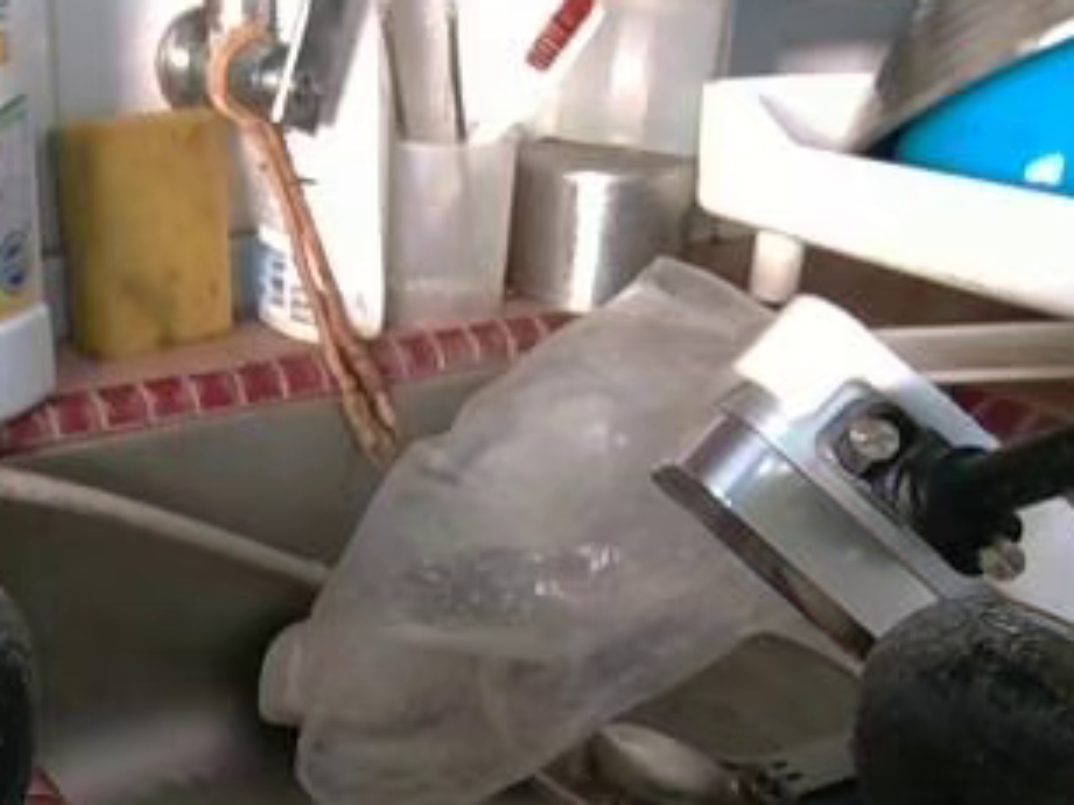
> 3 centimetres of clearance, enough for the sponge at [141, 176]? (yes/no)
No
